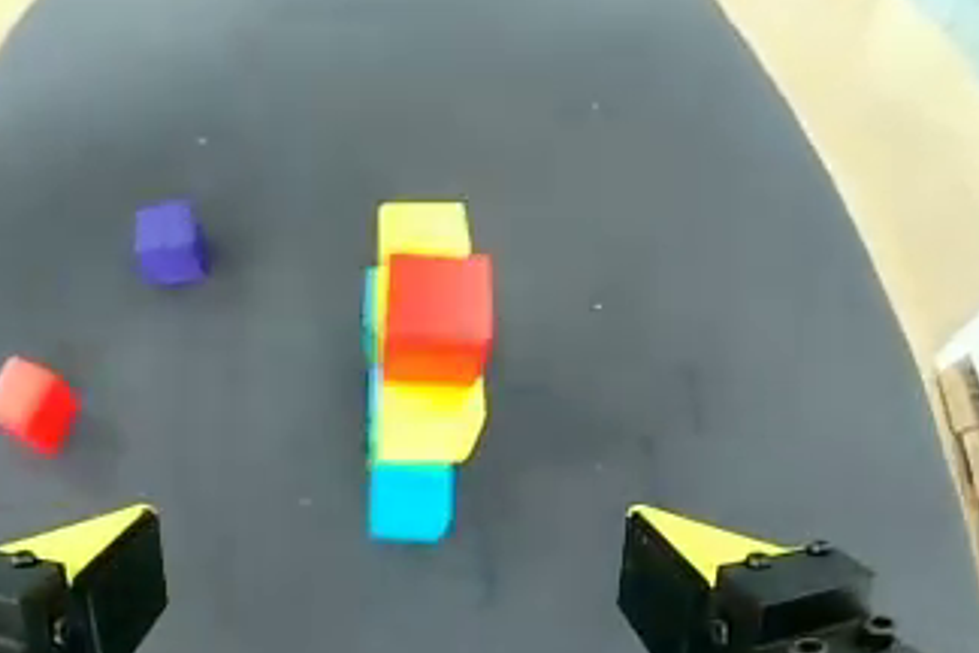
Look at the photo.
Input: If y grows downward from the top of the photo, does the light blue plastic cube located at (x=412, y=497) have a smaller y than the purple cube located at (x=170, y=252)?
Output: No
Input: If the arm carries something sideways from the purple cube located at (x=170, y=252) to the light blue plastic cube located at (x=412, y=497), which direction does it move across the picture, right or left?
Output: Right
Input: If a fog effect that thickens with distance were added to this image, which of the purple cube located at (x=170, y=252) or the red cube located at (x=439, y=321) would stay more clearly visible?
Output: The red cube
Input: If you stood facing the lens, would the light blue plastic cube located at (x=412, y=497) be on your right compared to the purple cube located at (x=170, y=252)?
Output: No
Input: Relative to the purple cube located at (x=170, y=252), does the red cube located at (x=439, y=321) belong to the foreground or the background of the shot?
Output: The foreground
